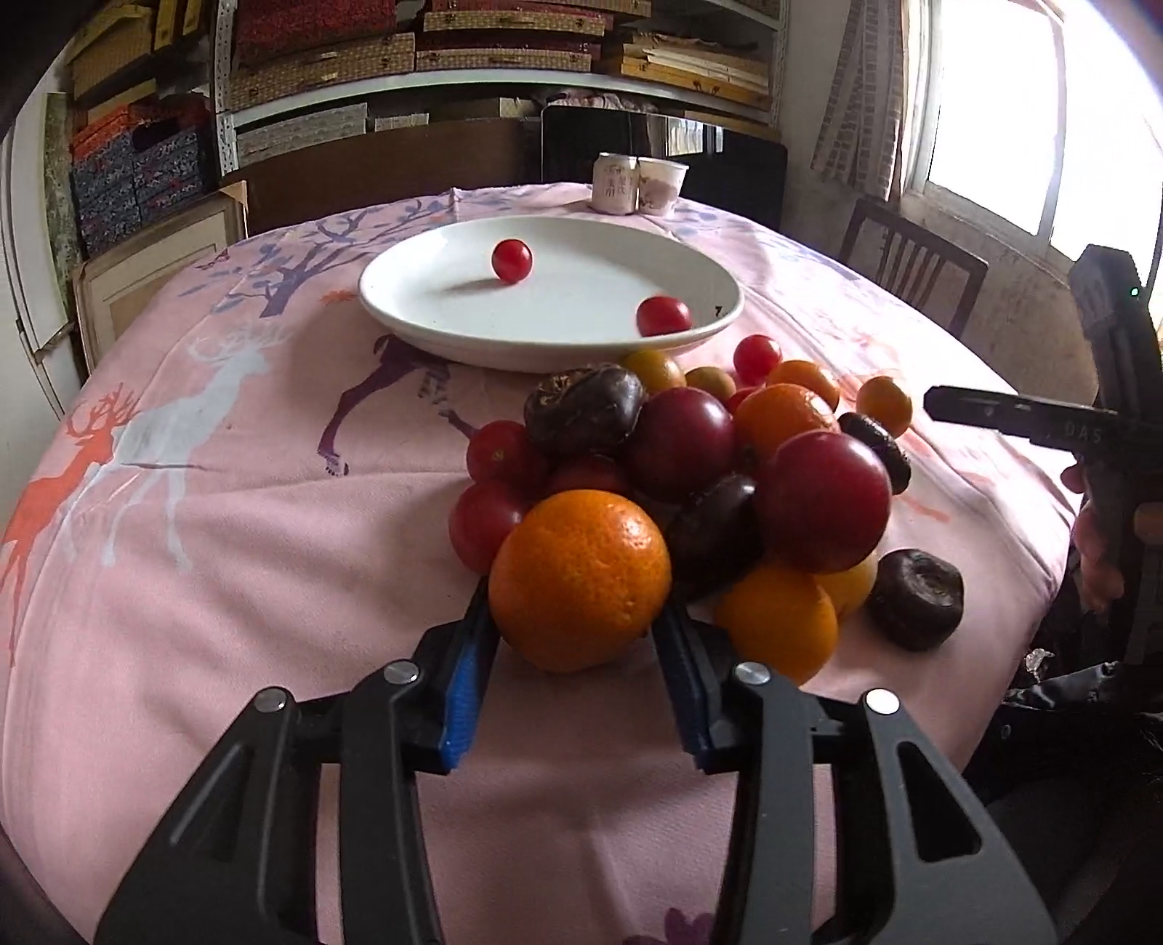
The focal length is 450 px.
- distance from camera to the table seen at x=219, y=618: 11.6 centimeters.
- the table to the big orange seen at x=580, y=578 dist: 13.3 centimeters.
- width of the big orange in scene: 4.1 centimeters.
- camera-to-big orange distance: 9.9 centimeters.
